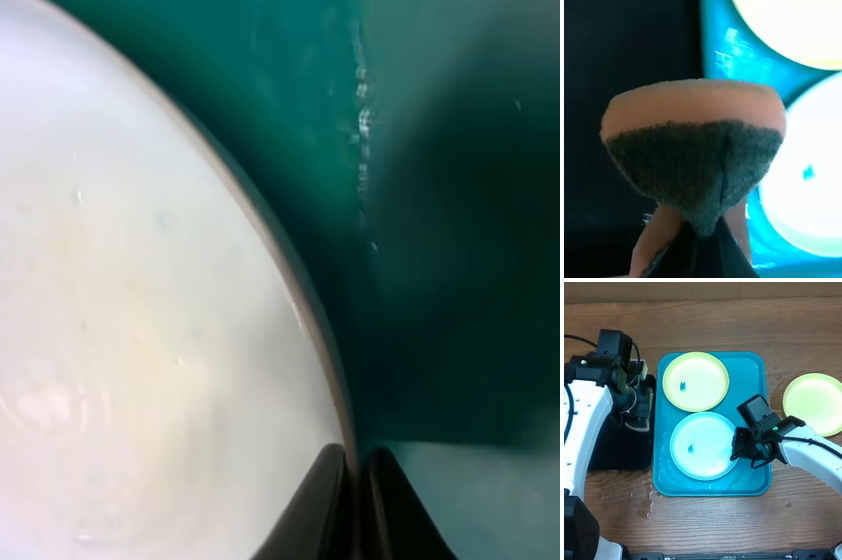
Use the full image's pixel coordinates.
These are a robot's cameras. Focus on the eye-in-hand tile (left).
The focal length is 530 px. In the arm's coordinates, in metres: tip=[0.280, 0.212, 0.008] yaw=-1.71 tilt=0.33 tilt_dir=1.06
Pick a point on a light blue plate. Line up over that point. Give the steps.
Light blue plate: pixel (84, 316)
Going straight down, the gripper lands at: (374, 433)
Gap right in the image ≈ -0.064 m
Gap up in the image ≈ 0.019 m
Image right, in the arm's axes = (cos(yaw), sin(yaw)) = (cos(-1.71), sin(-1.71)) = (-0.139, -0.990)
Image up, in the arm's axes = (-sin(yaw), cos(yaw)) = (0.990, -0.139)
Move = gap right × image right + gap up × image up = -0.064 × (-0.139, -0.990) + 0.019 × (0.990, -0.139) = (0.028, 0.061) m
Target = tip + move = (0.280, 0.212) + (0.028, 0.061) = (0.308, 0.273) m
Distance to move = √(0.028² + 0.061²) = 0.067 m
Lined up before moving (within 0.02 m)? 0.067 ≥ 0.02, so no
